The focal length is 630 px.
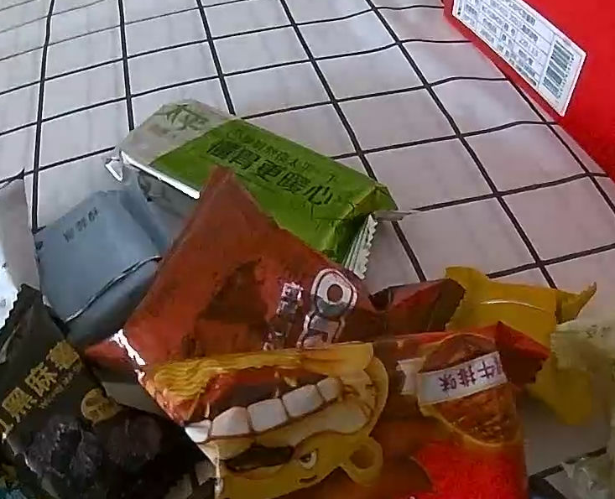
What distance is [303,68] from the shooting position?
0.311 m

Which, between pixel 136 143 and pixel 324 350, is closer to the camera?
pixel 324 350

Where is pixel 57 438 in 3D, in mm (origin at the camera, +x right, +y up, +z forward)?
(-69, -49, 156)

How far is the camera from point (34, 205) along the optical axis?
256mm

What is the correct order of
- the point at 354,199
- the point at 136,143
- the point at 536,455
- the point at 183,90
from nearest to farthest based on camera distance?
the point at 536,455
the point at 354,199
the point at 136,143
the point at 183,90

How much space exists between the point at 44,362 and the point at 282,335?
70mm

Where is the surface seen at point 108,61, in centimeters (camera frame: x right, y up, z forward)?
(-11.0, 10.5, 32.3)

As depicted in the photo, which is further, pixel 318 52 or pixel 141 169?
pixel 318 52

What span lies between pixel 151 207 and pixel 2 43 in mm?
220

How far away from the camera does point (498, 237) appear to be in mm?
239

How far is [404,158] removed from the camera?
0.877ft

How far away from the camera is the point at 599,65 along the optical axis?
244mm

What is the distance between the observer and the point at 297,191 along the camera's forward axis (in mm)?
227

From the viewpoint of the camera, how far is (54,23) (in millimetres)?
358

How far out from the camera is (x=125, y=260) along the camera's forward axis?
0.203 metres

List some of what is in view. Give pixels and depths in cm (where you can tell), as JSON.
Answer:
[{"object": "green packet", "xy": [265, 185]}, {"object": "black packet", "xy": [62, 417], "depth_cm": 15.8}, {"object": "yellow packet", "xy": [509, 327]}]

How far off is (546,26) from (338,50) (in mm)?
107

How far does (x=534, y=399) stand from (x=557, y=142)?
137mm
